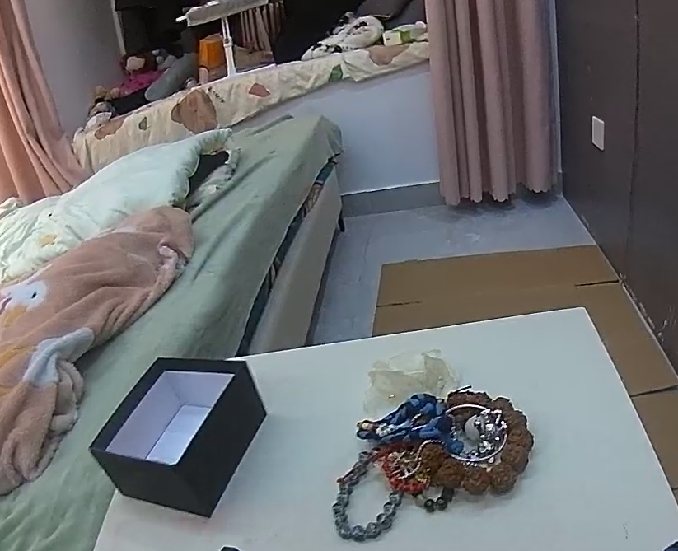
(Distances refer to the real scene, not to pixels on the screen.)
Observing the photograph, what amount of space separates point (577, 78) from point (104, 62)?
7.570 ft

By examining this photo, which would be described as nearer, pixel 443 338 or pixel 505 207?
pixel 443 338

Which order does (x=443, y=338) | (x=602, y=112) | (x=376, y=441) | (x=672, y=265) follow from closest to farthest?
(x=376, y=441), (x=443, y=338), (x=672, y=265), (x=602, y=112)

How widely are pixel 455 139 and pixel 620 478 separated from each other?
5.107 ft

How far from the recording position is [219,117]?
1.901m

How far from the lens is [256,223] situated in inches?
37.66

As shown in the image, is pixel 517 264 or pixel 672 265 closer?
pixel 672 265

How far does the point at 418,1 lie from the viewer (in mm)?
1787

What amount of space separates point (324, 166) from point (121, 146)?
0.960m

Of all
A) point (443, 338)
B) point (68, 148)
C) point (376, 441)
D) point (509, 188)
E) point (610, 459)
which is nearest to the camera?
point (610, 459)

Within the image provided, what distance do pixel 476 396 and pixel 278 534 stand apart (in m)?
0.179

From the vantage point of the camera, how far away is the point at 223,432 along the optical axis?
381 mm

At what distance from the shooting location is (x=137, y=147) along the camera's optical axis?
197.9 cm

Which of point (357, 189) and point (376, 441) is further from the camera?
point (357, 189)

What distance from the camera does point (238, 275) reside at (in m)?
0.829

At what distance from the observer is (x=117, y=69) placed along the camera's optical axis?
8.247 feet

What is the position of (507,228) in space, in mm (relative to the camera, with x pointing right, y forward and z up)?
(567, 1678, 175)

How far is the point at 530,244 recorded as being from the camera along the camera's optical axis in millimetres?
1547

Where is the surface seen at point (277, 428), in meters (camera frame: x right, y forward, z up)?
(-0.055, 0.419, -0.128)

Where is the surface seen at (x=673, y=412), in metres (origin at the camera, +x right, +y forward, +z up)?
(0.656, 0.816, -0.246)

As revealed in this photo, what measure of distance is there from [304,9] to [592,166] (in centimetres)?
135.8

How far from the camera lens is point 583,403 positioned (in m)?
0.349

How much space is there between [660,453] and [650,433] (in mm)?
53
